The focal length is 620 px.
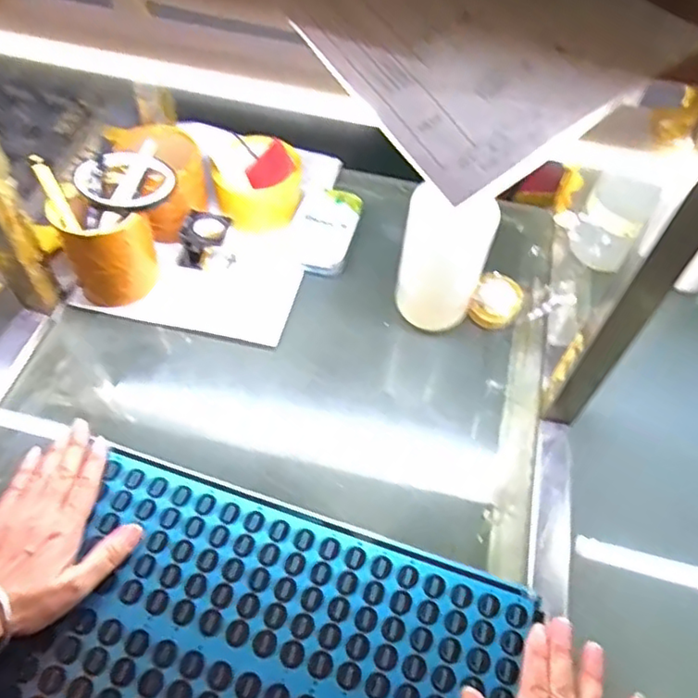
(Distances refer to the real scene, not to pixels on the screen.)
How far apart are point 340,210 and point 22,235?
31.8 centimetres

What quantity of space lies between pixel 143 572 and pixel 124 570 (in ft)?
0.049

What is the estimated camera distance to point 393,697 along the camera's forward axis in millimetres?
433

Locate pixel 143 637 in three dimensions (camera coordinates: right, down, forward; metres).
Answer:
(-0.148, 0.208, 0.447)

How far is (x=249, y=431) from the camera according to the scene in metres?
0.576

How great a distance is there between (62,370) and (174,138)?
0.817 ft

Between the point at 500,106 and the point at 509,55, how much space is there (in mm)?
38

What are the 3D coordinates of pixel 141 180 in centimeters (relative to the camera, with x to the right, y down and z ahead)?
(-18.7, -15.1, 55.8)

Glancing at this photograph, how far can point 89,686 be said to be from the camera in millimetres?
428

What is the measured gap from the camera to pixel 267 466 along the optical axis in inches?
20.66

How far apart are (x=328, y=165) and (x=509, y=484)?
44.0cm

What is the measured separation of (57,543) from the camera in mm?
457

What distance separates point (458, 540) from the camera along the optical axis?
50.8cm

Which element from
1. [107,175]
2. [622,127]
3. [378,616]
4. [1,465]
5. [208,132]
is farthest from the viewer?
[208,132]

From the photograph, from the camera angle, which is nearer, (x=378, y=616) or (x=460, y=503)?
(x=378, y=616)

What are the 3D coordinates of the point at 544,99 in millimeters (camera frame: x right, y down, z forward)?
(104, -133, 330)

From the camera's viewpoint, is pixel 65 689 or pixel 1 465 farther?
pixel 1 465

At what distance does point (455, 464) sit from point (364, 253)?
24.7 centimetres

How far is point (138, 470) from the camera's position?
519mm

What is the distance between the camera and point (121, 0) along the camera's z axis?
1.687 ft

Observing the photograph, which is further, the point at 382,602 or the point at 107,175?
the point at 107,175

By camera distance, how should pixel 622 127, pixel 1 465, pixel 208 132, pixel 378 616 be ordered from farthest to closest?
pixel 208 132, pixel 1 465, pixel 378 616, pixel 622 127

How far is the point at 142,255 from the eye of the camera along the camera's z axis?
1.956 ft
